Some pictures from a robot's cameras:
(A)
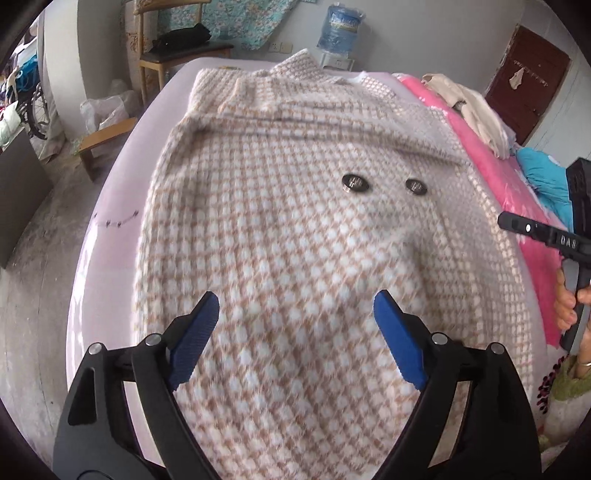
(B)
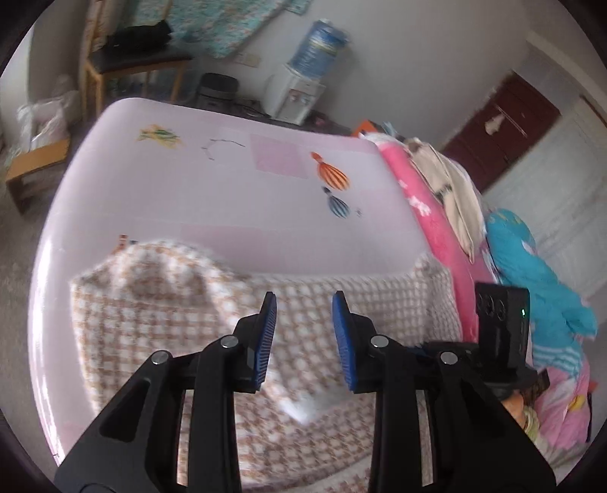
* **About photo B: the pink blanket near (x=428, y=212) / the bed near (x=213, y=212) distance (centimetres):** 43
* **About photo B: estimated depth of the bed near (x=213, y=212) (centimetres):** 25
